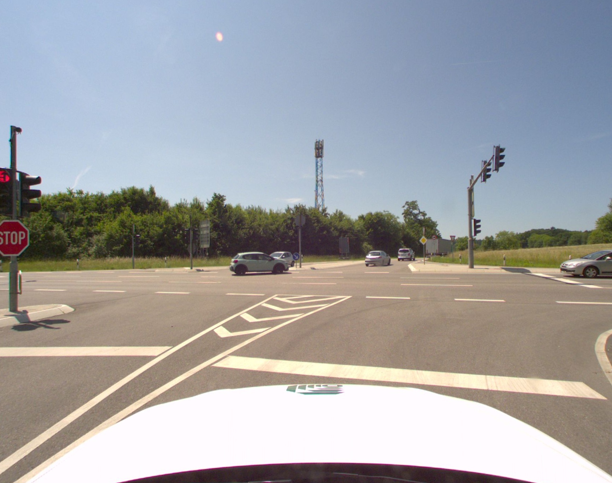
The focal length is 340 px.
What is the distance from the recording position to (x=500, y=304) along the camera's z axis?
1010 centimetres

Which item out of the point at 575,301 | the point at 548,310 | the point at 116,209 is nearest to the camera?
the point at 548,310

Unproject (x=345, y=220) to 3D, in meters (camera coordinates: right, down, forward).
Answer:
(8.82, -4.51, 75.84)

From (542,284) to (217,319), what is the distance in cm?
1407

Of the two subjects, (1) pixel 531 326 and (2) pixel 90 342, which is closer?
(2) pixel 90 342

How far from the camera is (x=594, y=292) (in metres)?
12.2

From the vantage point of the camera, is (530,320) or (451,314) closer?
(530,320)

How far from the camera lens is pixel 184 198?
6156 centimetres

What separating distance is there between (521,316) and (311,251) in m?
55.6

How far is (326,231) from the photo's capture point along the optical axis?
6515cm

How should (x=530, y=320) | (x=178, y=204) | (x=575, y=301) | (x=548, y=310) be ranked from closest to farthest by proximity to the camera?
1. (x=530, y=320)
2. (x=548, y=310)
3. (x=575, y=301)
4. (x=178, y=204)

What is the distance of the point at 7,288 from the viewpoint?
56.3ft

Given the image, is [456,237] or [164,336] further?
[456,237]

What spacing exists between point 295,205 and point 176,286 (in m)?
48.2

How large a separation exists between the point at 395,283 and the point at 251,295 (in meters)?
7.24

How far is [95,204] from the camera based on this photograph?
181 ft

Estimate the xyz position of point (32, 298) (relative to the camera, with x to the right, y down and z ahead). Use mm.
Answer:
(-10050, 2074, 12691)

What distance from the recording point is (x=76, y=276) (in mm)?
24316

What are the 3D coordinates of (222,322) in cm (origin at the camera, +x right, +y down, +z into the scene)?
(-187, 180, 763)

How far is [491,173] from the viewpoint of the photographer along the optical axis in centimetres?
1973

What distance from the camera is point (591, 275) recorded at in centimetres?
1744

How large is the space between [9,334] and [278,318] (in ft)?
17.6

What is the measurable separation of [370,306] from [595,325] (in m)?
5.05
